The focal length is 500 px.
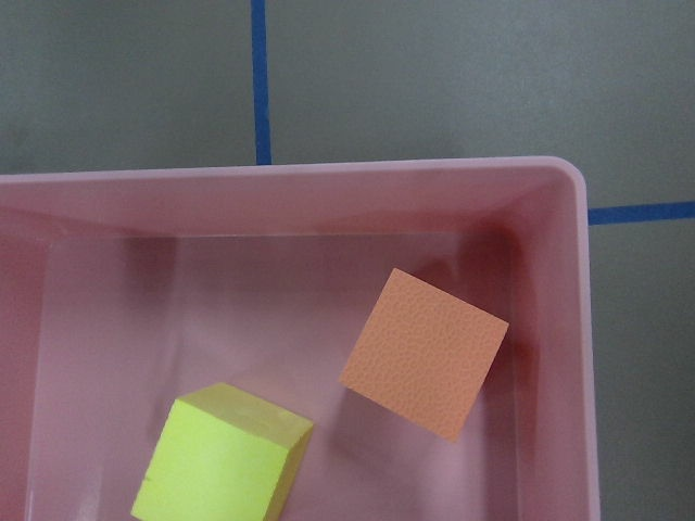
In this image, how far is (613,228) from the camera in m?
0.295

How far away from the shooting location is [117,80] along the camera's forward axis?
346 millimetres

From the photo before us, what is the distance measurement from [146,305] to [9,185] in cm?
11.1

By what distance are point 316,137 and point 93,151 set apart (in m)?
0.154

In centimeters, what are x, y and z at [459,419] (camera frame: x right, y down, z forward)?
(5.1, 7.3, 22.8)

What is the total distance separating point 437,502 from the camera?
0.284 metres

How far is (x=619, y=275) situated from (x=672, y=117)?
10.1 centimetres

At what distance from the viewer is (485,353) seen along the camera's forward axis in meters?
0.232

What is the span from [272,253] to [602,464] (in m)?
0.227

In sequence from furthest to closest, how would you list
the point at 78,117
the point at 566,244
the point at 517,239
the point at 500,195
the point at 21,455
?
the point at 78,117, the point at 21,455, the point at 517,239, the point at 500,195, the point at 566,244

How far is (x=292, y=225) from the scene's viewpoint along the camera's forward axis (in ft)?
0.981

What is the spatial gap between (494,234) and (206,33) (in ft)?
0.775

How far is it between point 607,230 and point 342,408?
189 millimetres

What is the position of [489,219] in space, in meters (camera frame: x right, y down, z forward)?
(0.079, -0.022, 0.280)

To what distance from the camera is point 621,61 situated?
12.09 inches

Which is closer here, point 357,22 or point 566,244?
point 566,244

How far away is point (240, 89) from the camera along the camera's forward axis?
0.335m

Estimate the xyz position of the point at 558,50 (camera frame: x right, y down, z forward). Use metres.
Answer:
(0.132, -0.130, 0.313)

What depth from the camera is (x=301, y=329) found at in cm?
30.7

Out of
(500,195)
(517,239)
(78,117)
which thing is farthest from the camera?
(78,117)

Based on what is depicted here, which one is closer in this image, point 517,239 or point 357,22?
point 517,239

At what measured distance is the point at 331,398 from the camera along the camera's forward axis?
299 mm
